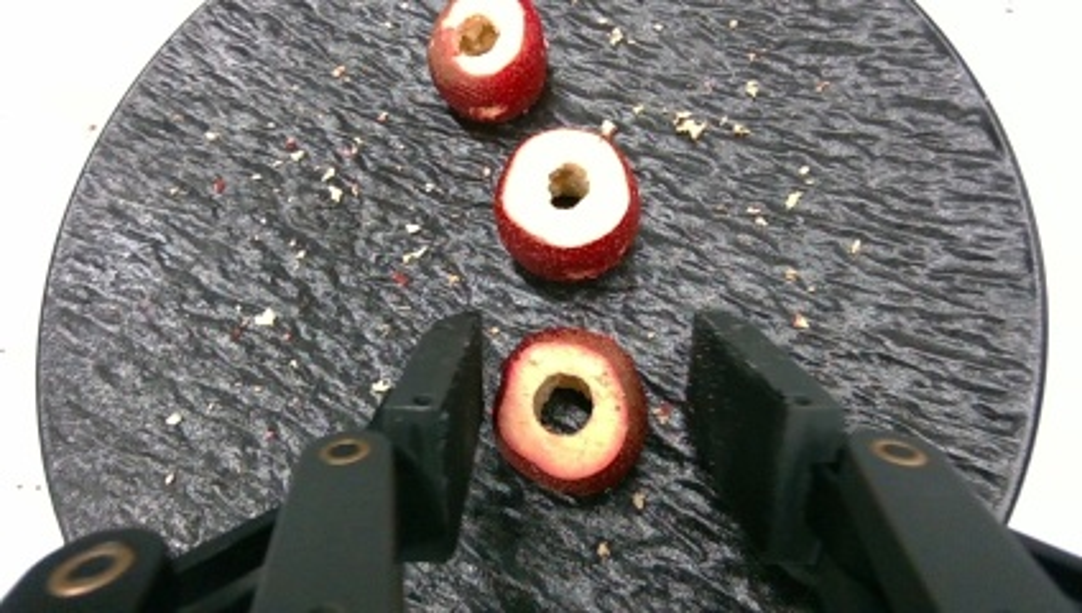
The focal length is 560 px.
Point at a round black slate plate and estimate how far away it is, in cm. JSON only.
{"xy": [230, 256], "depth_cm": 13.7}
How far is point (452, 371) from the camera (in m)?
0.078
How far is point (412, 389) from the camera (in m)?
0.073
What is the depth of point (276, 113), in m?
0.144
